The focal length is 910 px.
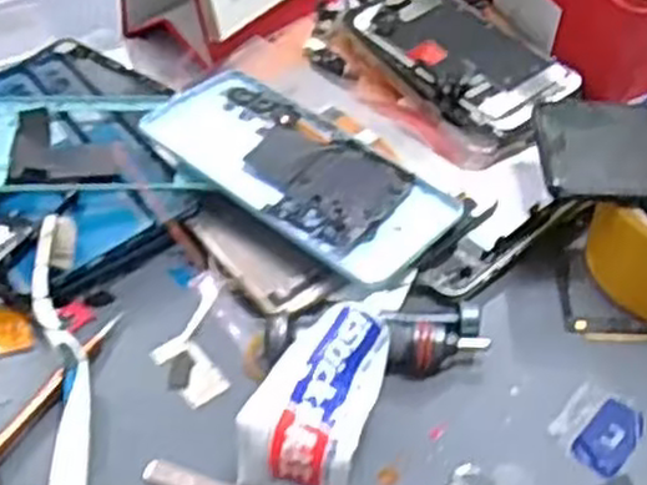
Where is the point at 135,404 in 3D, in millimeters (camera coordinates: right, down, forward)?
(-83, 72, 401)

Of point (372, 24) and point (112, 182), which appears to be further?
point (372, 24)

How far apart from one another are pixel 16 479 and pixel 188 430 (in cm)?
7.2

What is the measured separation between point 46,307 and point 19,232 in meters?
0.051

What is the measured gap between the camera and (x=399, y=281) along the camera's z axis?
1.403 feet

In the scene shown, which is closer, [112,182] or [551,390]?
[551,390]

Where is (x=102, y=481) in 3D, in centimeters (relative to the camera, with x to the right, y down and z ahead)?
(-9.1, 9.9, 37.6)

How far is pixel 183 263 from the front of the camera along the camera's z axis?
1.519ft

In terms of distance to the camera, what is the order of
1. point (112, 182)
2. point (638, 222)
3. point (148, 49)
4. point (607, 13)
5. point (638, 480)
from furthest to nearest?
point (148, 49), point (607, 13), point (112, 182), point (638, 222), point (638, 480)

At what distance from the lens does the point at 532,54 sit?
1.731 feet

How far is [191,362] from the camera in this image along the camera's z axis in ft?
1.377

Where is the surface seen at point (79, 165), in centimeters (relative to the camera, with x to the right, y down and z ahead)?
(-12.7, -4.0, 47.5)

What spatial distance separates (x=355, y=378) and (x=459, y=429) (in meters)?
0.062

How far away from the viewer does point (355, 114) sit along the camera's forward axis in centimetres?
51.2

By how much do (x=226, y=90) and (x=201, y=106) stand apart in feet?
0.070

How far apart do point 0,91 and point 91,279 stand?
150 mm

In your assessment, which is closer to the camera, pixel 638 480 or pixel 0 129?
pixel 638 480

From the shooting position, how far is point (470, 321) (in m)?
0.418

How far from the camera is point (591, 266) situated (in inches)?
18.21

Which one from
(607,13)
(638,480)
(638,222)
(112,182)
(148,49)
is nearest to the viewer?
(638,480)

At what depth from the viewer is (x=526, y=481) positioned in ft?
1.234

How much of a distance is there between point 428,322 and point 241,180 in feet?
0.387

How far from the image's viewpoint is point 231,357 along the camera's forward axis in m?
0.422
